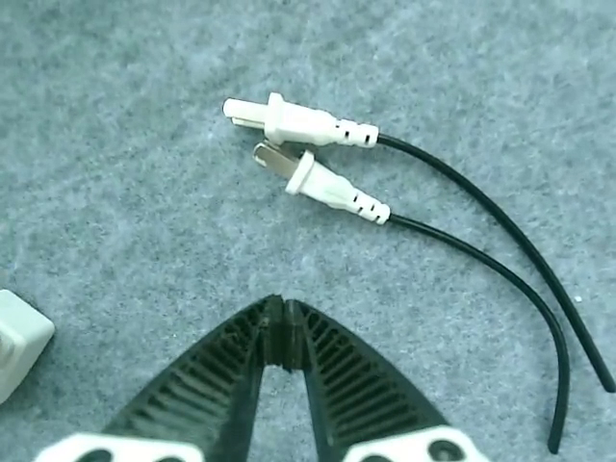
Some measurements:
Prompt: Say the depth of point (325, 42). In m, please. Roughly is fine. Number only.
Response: 0.16

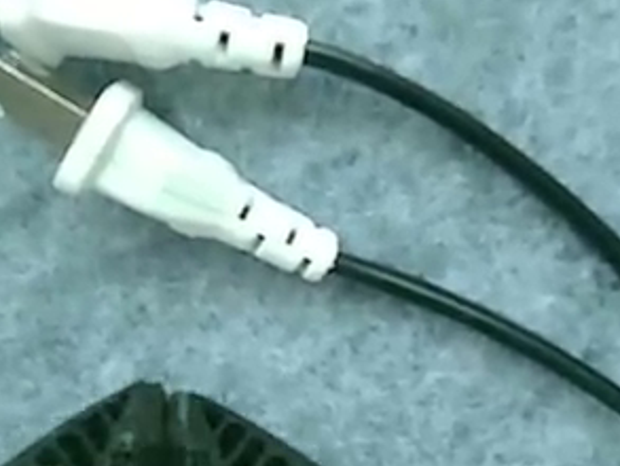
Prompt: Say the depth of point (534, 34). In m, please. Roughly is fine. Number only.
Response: 0.13

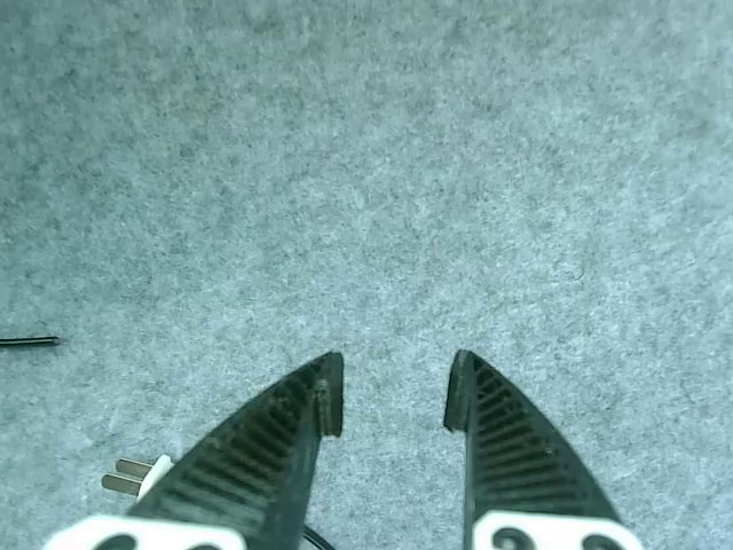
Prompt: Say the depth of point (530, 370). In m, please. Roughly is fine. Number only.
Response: 0.21

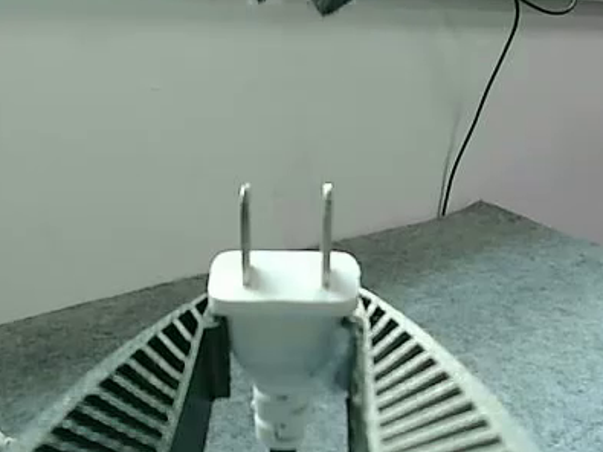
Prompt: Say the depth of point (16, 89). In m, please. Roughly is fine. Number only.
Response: 0.44

